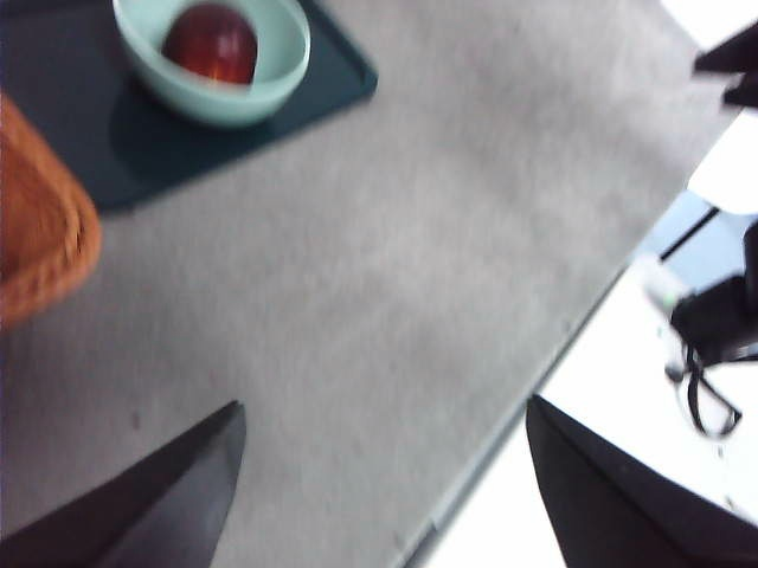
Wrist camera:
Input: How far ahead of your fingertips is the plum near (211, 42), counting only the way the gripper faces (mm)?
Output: 273 mm.
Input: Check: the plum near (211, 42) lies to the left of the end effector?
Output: Yes.
